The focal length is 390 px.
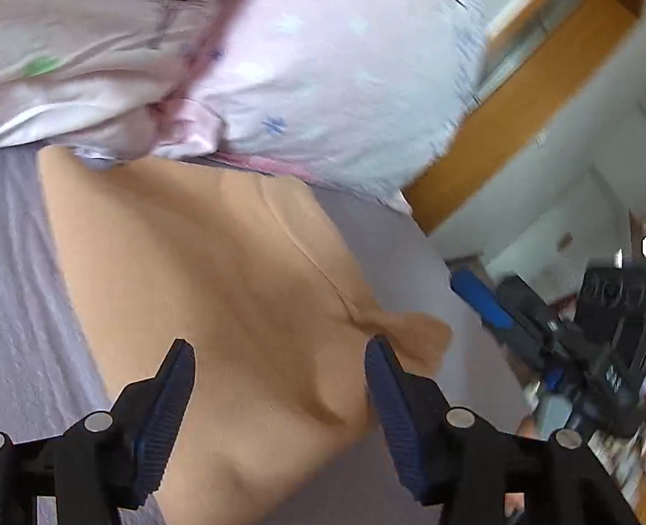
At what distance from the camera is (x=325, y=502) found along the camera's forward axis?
0.227m

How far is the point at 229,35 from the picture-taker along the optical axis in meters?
0.281

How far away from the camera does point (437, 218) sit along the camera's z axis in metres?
1.751

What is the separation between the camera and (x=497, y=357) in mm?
574

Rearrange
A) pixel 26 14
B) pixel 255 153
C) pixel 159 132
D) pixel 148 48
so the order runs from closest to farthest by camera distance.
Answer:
pixel 26 14 → pixel 148 48 → pixel 159 132 → pixel 255 153

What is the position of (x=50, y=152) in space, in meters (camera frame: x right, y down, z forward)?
(-0.159, -0.065, 0.180)

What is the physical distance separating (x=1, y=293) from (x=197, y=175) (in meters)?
0.165

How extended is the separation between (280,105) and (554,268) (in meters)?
4.574

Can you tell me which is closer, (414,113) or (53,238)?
(53,238)

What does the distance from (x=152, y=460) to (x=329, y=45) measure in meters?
0.329

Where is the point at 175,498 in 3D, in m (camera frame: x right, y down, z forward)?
(-0.062, 0.106, 0.140)

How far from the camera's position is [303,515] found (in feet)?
0.687

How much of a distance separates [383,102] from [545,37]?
4.854 ft

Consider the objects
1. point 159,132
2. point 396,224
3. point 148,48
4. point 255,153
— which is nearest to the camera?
point 148,48

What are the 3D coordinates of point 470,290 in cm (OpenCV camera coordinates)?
(10.2, 2.0, 25.4)

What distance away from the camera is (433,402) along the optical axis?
0.290ft

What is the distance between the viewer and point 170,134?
29.3 cm

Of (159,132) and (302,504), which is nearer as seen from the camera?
(302,504)

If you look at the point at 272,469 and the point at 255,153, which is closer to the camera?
the point at 272,469

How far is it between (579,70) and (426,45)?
137.6cm

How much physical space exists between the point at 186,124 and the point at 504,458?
0.317 m

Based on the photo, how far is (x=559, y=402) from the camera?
21.1 centimetres

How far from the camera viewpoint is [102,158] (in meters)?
0.241
